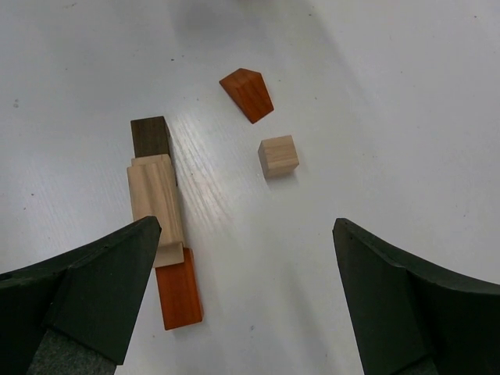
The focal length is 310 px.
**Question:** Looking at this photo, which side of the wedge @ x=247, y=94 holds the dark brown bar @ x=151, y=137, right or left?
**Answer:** left

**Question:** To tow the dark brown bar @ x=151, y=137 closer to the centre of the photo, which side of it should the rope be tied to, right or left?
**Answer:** right

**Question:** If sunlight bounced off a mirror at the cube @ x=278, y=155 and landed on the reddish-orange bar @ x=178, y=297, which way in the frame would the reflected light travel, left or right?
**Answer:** left

